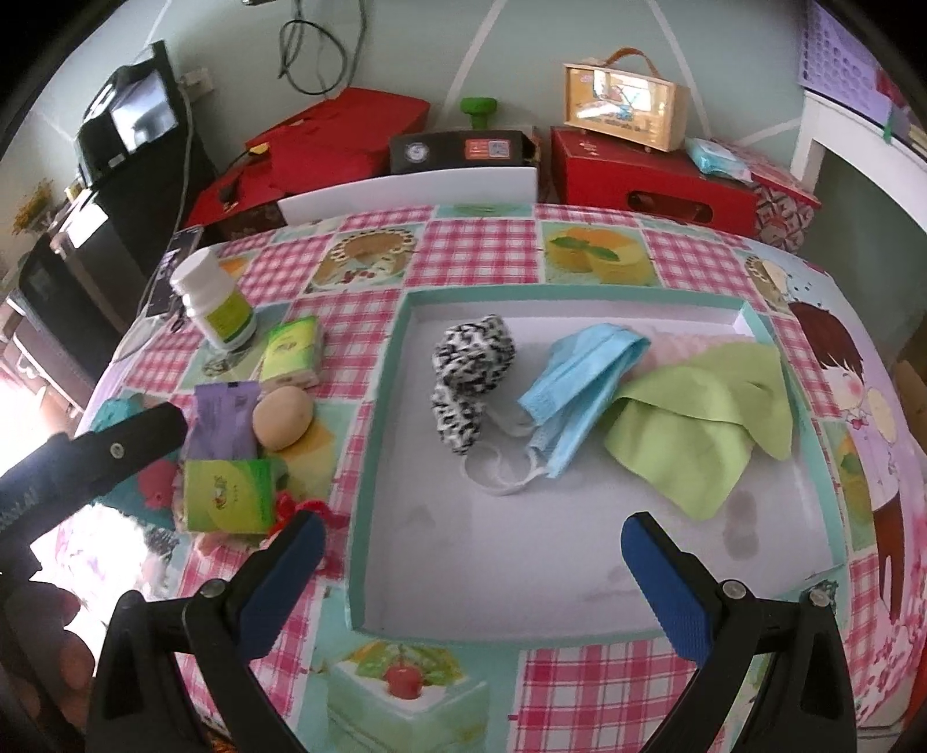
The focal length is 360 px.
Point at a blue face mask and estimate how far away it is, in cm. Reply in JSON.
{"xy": [574, 390], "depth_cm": 17.2}
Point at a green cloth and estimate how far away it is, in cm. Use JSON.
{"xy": [690, 421], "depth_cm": 17.3}
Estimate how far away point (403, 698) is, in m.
0.138
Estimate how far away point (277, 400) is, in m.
0.235
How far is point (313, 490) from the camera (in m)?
0.211
